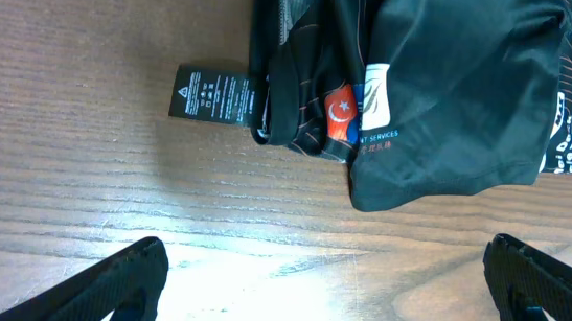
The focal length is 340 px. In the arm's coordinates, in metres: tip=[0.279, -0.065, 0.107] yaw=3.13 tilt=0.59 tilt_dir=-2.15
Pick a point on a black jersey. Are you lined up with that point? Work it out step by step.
Black jersey: pixel (453, 65)
Spot straight below the gripper: (259, 193)
Gap right in the picture ≈ 0.122 m
Gap up in the picture ≈ 0.084 m
Picture right, in the arm's axes = (cos(yaw), sin(yaw)) = (cos(3.13), sin(3.13)) = (-1.000, 0.012)
Picture up, in the arm's axes = (-sin(yaw), cos(yaw)) = (-0.012, -1.000)
Move = gap right * picture right + gap up * picture up = 0.122 * (-1.000, 0.012) + 0.084 * (-0.012, -1.000) = (-0.123, -0.083) m
Goal = tip + move = (0.279, -0.065) + (-0.123, -0.083) = (0.156, -0.148) m
Distance to move = sqrt((-0.123)^2 + (-0.083)^2) = 0.148 m
Lined up (within 0.02 m)? 0.148 >= 0.02, so no
